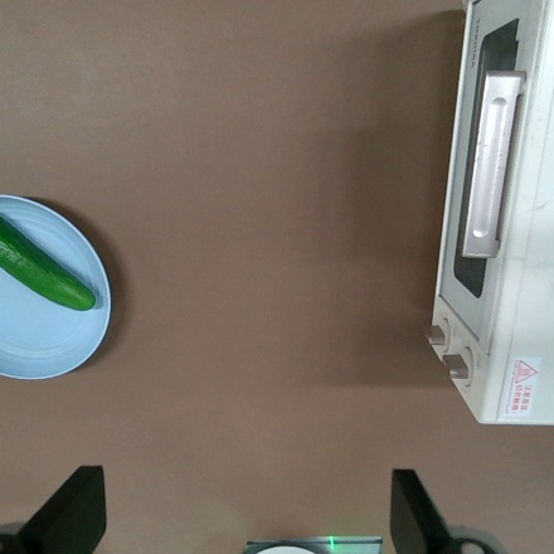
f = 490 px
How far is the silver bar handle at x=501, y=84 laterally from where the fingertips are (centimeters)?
right: 15.8 centimetres
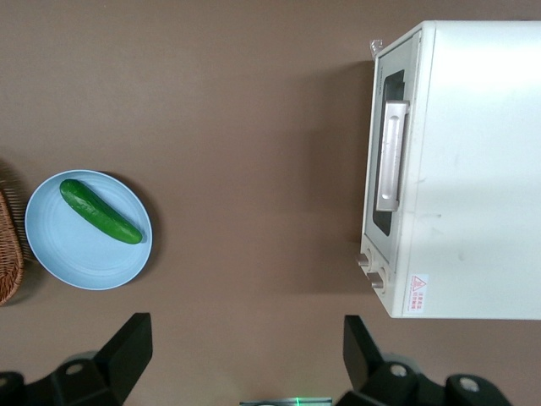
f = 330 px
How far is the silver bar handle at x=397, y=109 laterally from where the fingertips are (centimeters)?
right: 15.2 centimetres
